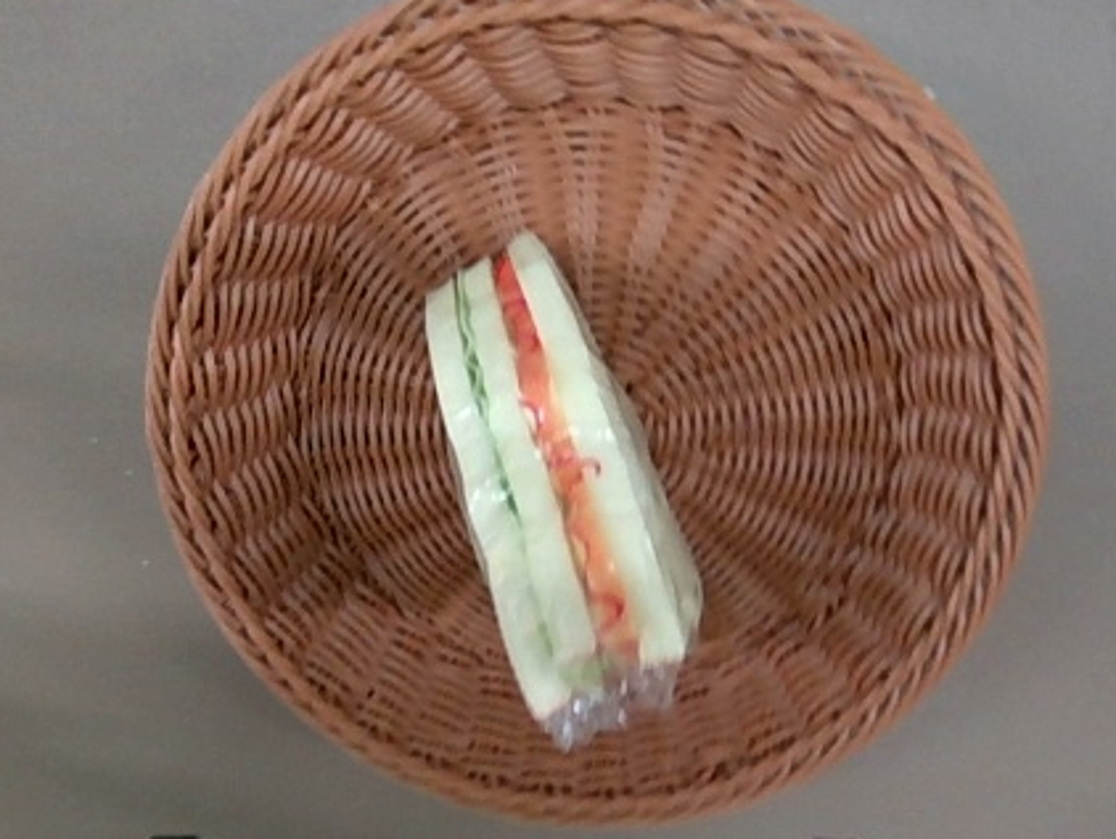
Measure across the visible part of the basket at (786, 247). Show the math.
Physical span ~ 28.6 cm
Edge pixels: (149, 390), (1045, 390)
Span in the image = 1045 - 149 = 896 px
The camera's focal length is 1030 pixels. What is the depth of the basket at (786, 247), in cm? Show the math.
Distance = focal length * physical span / span in the image = 1030 * 28.6 / 896 = 32.9 cm
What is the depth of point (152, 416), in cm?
33.6
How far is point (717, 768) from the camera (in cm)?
38.8
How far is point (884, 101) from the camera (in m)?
0.291
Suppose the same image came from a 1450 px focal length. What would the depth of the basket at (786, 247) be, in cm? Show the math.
Distance = focal length * physical span / span in the image = 1450 * 28.6 / 896 = 46.3 cm
